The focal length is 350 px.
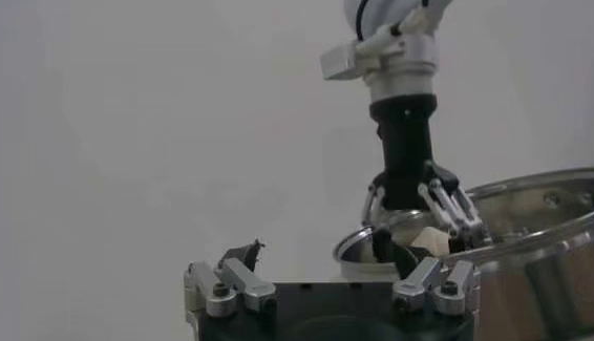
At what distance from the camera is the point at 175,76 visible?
0.624 meters

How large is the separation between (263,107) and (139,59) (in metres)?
0.234

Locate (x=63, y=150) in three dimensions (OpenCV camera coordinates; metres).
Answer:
(-0.402, -0.034, 0.601)

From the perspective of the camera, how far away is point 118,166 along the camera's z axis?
0.612 m

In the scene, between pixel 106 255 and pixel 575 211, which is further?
pixel 106 255

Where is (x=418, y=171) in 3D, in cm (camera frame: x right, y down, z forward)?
(12.1, 0.1, 34.1)

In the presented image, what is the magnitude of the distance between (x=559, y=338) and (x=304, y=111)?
51.1 cm

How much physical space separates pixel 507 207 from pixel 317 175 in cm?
31.9

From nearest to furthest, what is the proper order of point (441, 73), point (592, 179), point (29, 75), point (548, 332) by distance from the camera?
point (548, 332)
point (592, 179)
point (29, 75)
point (441, 73)

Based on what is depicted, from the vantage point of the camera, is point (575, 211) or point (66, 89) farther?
point (66, 89)

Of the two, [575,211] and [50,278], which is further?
[50,278]

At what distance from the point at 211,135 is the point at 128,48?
8.21 inches

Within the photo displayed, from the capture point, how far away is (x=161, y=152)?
0.621 metres

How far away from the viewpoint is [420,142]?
342 mm

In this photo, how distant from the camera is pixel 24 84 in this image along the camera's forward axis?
591 mm

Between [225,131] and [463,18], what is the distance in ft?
1.772

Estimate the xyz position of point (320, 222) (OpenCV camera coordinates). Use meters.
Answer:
(0.045, 0.098, 0.650)

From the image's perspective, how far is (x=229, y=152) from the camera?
635 mm

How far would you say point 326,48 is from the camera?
2.166 feet

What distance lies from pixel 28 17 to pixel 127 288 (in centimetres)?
49.2

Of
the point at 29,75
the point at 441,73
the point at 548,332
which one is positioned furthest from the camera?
the point at 441,73

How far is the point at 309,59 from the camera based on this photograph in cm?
65.5

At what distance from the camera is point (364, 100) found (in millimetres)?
667
